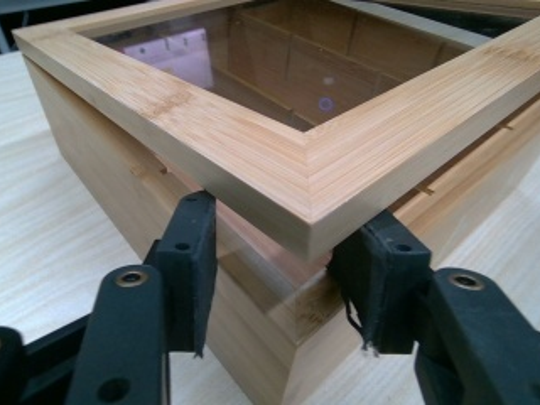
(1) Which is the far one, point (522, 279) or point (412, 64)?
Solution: Point (412, 64).
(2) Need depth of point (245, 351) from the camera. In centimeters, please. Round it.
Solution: 11 cm.
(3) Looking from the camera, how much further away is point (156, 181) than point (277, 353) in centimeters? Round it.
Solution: 3 cm.
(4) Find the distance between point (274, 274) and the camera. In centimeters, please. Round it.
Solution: 9 cm.
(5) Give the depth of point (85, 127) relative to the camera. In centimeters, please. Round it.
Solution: 17 cm.
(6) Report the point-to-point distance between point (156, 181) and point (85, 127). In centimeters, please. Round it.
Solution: 7 cm.
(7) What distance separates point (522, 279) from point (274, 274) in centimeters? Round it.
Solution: 18 cm.
